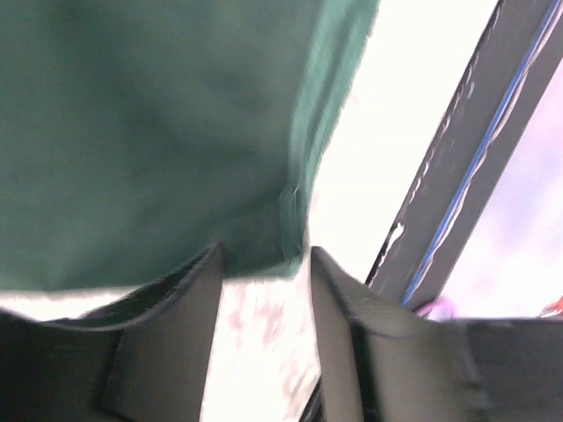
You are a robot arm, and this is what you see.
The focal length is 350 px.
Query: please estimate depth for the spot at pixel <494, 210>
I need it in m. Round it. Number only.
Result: 0.37
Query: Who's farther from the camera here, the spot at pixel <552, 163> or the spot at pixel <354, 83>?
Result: spot at pixel <552, 163>
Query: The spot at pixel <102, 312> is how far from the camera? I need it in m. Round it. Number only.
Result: 0.08
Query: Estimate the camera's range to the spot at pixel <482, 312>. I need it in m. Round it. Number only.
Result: 0.47
